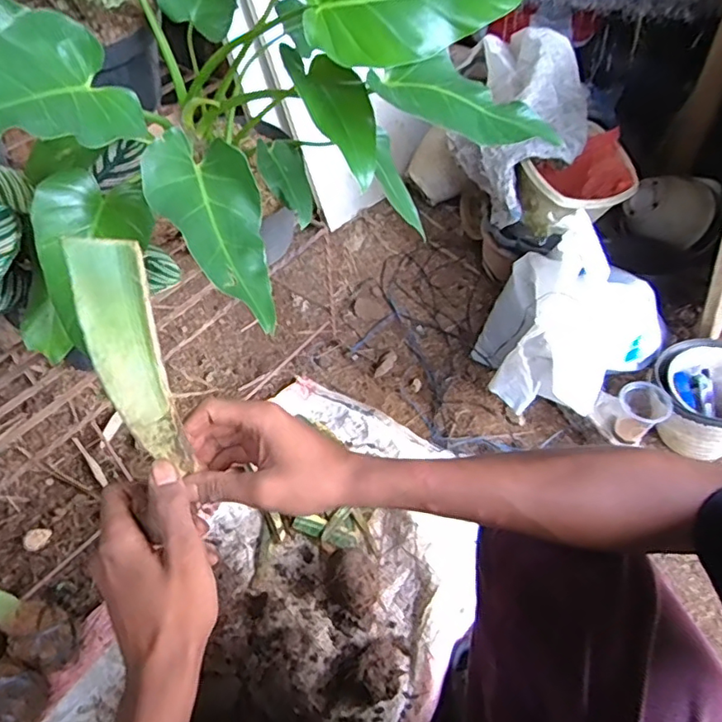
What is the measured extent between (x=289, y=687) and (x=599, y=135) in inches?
43.80

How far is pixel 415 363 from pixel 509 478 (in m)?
0.779

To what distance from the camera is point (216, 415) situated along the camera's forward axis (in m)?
0.380

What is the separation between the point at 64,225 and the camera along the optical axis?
54.5cm

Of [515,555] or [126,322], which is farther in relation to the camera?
[515,555]

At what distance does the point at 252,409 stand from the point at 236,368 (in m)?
0.827

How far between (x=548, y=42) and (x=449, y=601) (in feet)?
3.329

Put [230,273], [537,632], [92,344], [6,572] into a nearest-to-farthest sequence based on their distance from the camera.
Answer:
[92,344]
[537,632]
[230,273]
[6,572]

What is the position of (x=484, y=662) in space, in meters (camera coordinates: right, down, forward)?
(0.109, 0.266, 0.483)

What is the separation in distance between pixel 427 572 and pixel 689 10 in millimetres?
1281

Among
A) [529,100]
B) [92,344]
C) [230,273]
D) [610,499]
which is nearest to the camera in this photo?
[92,344]

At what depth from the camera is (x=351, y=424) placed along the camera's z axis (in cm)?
104.3

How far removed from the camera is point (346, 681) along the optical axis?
72.8cm

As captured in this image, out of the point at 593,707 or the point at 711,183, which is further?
the point at 711,183

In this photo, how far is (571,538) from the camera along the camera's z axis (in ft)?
1.212

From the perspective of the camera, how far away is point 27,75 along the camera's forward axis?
419mm

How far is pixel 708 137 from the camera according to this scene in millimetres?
1334

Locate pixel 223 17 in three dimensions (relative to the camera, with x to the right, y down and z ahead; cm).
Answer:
(-17.2, -43.0, 68.8)

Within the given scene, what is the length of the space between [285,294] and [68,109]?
0.849 m

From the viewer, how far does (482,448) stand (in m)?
0.985

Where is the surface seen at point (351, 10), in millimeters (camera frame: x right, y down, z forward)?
(-9, -335, 525)

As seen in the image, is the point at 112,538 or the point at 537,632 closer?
the point at 112,538

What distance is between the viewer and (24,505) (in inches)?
39.32
